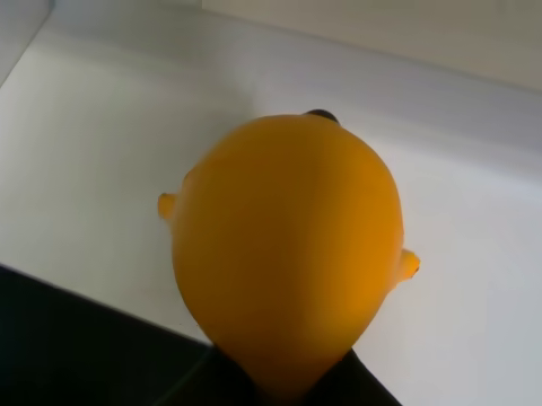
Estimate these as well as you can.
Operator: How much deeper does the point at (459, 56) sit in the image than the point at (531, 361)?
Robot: approx. 0.045 meters
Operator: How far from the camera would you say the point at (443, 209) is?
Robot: approx. 0.193 meters
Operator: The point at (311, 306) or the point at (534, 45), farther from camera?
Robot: the point at (534, 45)
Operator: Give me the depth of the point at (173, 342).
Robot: approx. 0.179 meters
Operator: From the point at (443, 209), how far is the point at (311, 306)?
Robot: approx. 0.151 meters
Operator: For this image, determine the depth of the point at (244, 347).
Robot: approx. 0.070 meters
